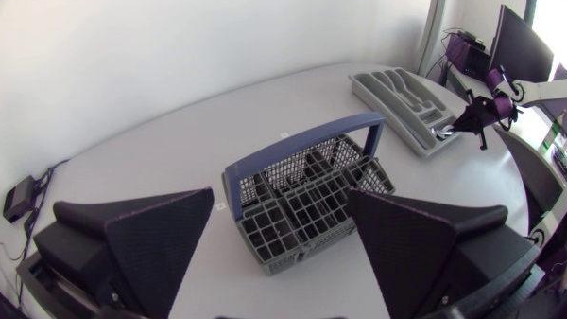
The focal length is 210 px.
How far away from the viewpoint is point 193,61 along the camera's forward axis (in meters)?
0.54

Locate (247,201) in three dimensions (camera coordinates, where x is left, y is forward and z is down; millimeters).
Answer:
(48, 281, 56)

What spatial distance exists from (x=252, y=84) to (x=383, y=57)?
0.74 meters

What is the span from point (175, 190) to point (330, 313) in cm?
38.5

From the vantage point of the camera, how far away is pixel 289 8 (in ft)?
1.84

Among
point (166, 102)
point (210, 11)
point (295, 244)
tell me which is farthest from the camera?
point (166, 102)

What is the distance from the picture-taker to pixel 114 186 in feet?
1.35

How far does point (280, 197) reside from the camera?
0.937ft

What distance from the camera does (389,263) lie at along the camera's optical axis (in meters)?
0.07

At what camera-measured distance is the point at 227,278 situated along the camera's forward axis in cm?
31.3

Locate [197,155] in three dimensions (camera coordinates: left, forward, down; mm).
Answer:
(205, 486, -6)

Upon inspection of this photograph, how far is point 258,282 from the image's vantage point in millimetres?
312

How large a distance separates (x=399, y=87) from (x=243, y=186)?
2.219ft

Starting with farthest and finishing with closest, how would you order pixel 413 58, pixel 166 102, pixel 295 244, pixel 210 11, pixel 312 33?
pixel 413 58 → pixel 312 33 → pixel 166 102 → pixel 210 11 → pixel 295 244

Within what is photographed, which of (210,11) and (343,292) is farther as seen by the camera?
(210,11)

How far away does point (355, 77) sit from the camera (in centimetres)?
63.8

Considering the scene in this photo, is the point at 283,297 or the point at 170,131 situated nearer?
the point at 283,297

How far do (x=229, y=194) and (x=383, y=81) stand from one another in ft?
2.23

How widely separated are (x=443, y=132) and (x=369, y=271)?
0.49 metres

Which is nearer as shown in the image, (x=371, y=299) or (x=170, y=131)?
(x=371, y=299)

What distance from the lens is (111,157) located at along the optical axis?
1.547 feet

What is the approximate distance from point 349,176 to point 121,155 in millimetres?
577

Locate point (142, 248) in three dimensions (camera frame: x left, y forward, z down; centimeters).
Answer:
(4.4, 5.3, 2.9)
